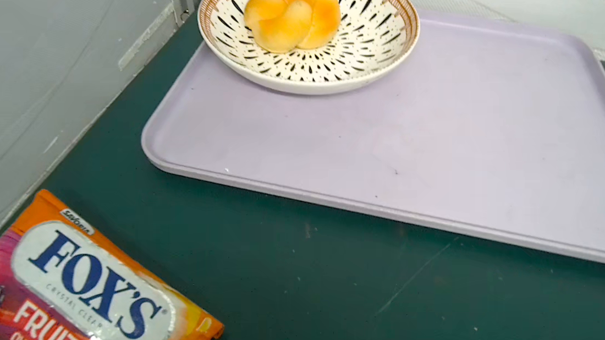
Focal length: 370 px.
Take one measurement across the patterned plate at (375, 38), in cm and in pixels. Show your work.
Actual size ≈ 19.5 cm
Edge pixels: (200, 28), (419, 28)
Apparent size = 419 - 200 = 219 px
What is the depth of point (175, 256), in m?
0.230
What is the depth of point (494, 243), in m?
0.243
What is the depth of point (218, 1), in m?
0.362
